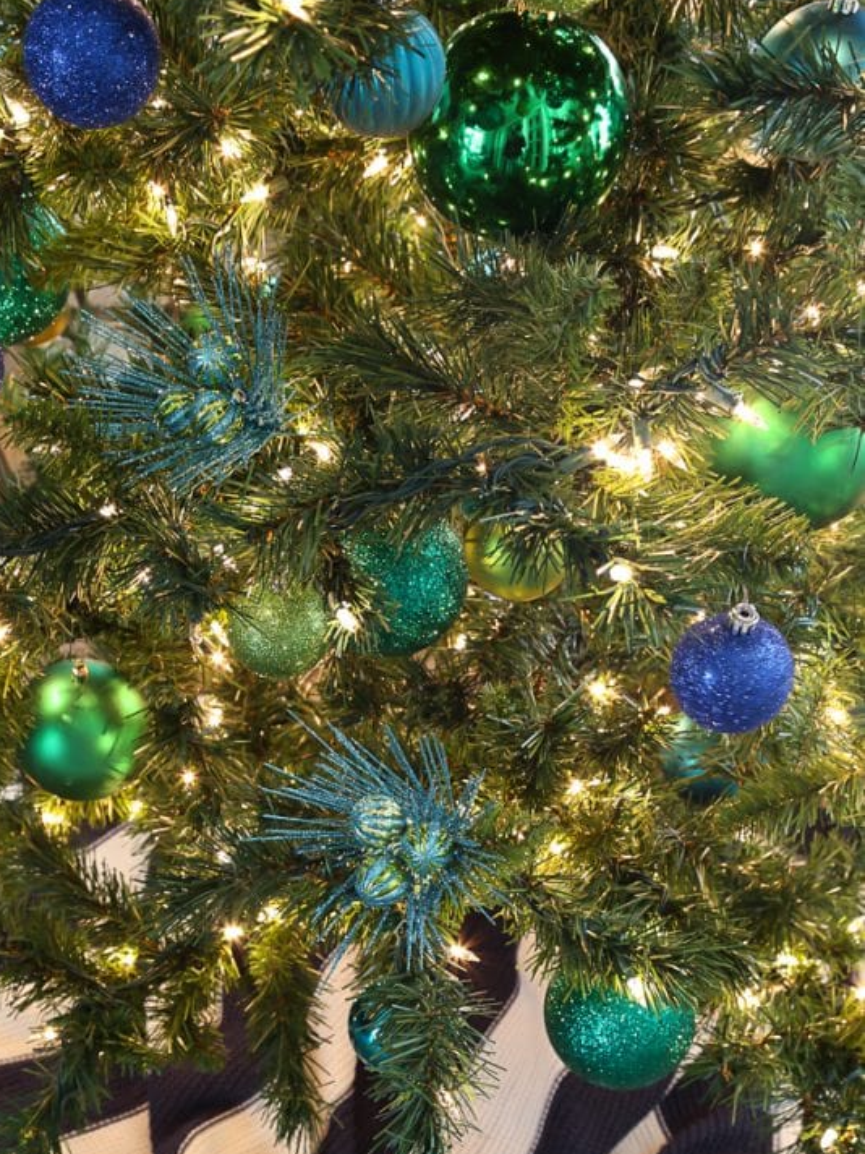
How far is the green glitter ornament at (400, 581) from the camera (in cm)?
69.1
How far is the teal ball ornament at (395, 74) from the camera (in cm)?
56.5
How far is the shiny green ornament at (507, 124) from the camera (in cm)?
60.0
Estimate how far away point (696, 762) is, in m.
0.803
